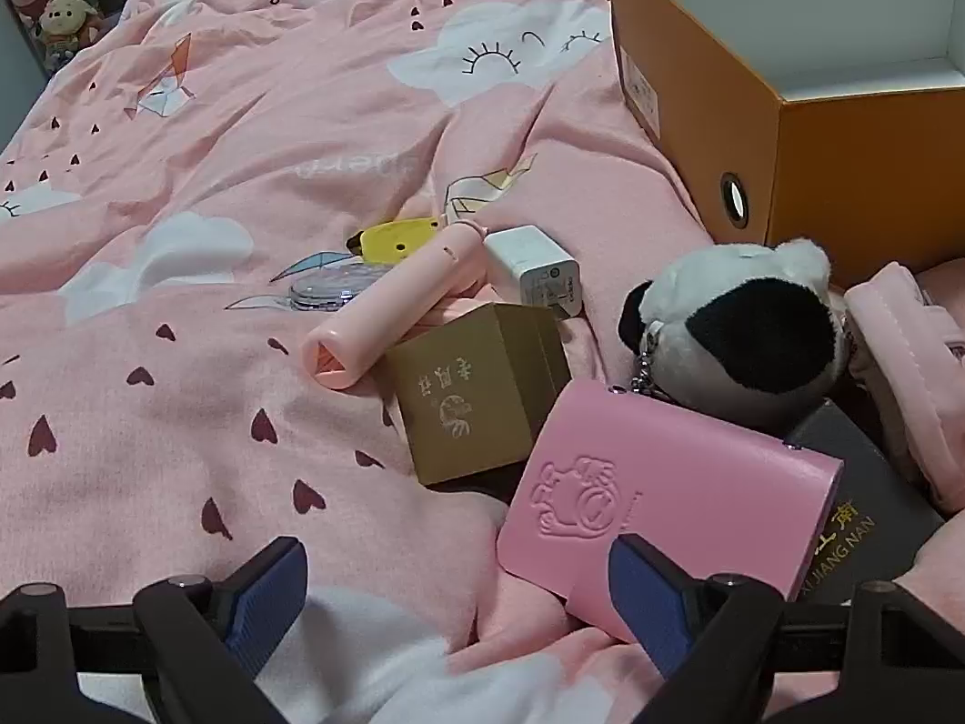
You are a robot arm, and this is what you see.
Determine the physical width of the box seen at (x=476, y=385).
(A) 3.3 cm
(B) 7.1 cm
B

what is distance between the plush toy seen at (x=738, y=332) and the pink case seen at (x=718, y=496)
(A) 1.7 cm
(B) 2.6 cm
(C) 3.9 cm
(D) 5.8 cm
D

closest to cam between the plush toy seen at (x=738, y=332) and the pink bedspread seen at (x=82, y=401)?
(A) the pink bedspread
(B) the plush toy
A

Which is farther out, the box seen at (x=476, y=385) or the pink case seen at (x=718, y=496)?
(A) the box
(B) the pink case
A

